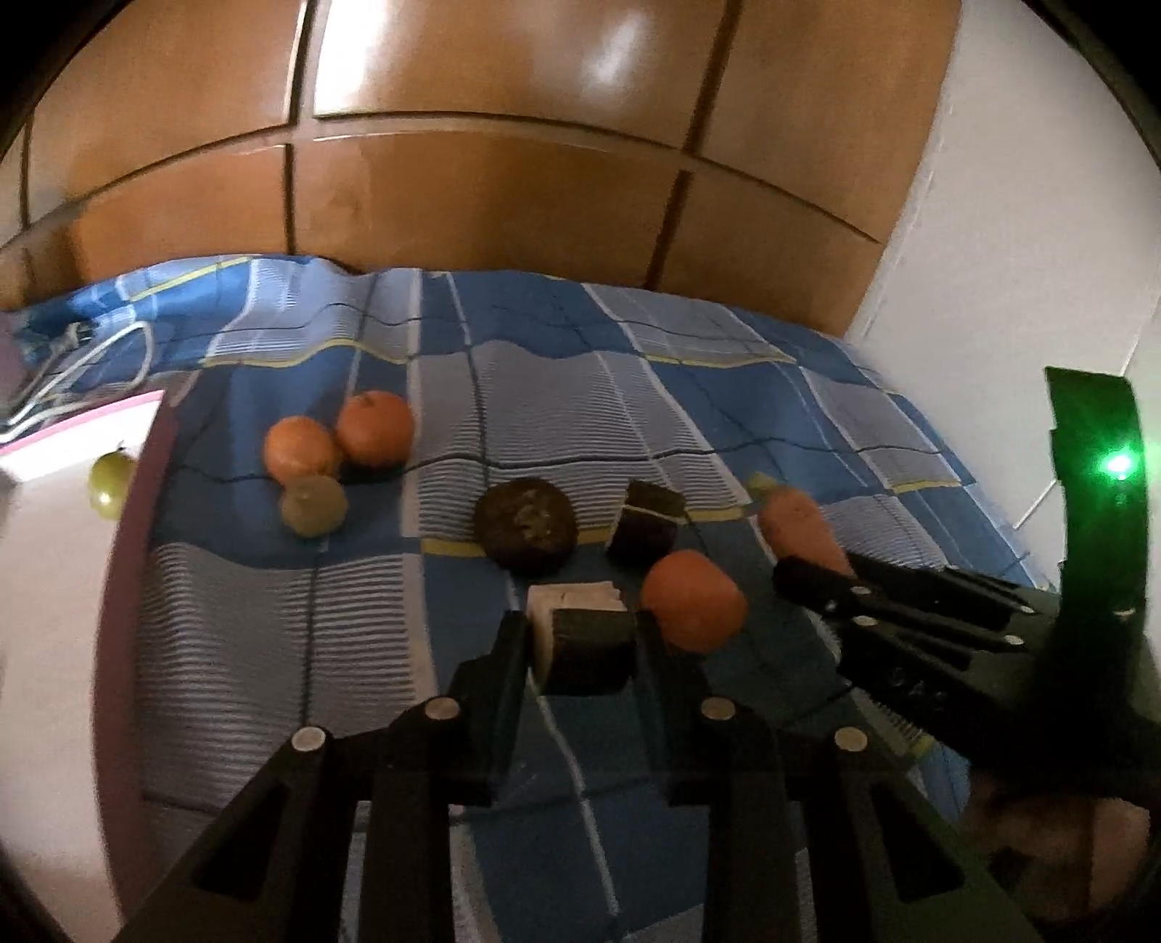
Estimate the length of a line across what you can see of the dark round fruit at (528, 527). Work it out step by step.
Actual span ≈ 4.1 cm
Opposite edges: (476, 540), (574, 516)
Span in the image = √((574 - 476)² + (540 - 516)²) = 101 px
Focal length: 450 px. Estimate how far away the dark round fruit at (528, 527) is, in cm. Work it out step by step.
Depth = focal length × actual span / span in the image = 450 × 4.1 / 101 = 18.3 cm
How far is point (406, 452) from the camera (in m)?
0.20
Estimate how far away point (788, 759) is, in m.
0.07
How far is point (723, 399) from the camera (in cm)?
31.1
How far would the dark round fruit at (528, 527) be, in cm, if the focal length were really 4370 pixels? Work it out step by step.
Depth = focal length × actual span / span in the image = 4370 × 4.1 / 101 = 177.4 cm
